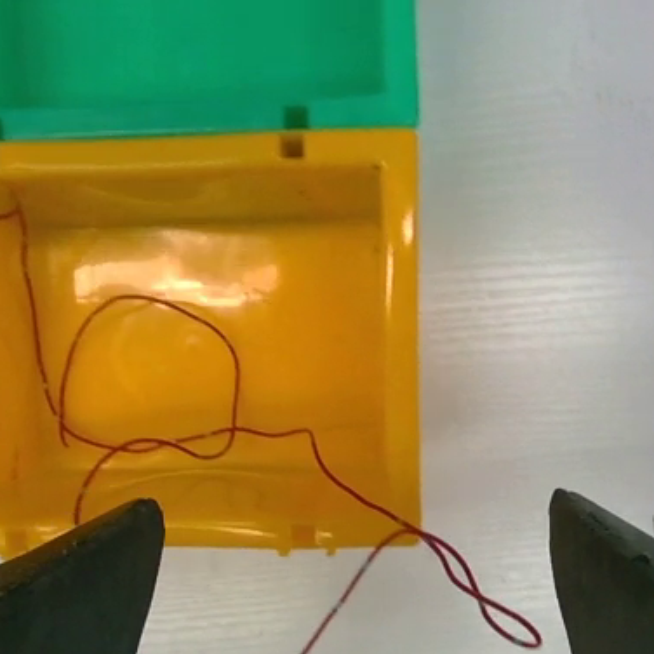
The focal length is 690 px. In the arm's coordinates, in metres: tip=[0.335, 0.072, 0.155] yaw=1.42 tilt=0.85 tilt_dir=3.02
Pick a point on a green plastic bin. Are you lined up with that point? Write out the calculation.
Green plastic bin: pixel (4, 68)
Where the gripper would land if lowered vertically: (376, 463)
Error right in the picture ≈ -0.136 m
Error up in the picture ≈ 0.150 m
Picture right, in the arm's axes = (cos(yaw), sin(yaw)) = (cos(1.42), sin(1.42)) = (0.150, 0.989)
Picture up, in the arm's axes = (-sin(yaw), cos(yaw)) = (-0.989, 0.150)
Move = error right * picture right + error up * picture up = -0.136 * (0.150, 0.989) + 0.150 * (-0.989, 0.150) = (-0.169, -0.112) m
Goal = tip + move = (0.335, 0.072) + (-0.169, -0.112) = (0.166, -0.040) m
Distance to move = sqrt((-0.169)^2 + (-0.112)^2) = 0.203 m
Lined up (within 0.02 m)? 0.203 >= 0.02, so no
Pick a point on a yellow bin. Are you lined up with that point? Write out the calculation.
Yellow bin: pixel (279, 235)
Where the gripper would land if lowered vertically: (376, 463)
Error right in the picture ≈ -0.037 m
Error up in the picture ≈ 0.089 m
Picture right, in the arm's axes = (cos(yaw), sin(yaw)) = (cos(1.42), sin(1.42)) = (0.150, 0.989)
Picture up, in the arm's axes = (-sin(yaw), cos(yaw)) = (-0.989, 0.150)
Move = error right * picture right + error up * picture up = -0.037 * (0.150, 0.989) + 0.089 * (-0.989, 0.150) = (-0.094, -0.023) m
Goal = tip + move = (0.335, 0.072) + (-0.094, -0.023) = (0.241, 0.049) m
Distance to move = sqrt((-0.094)^2 + (-0.023)^2) = 0.097 m
Lined up (within 0.02 m)? 0.097 >= 0.02, so no
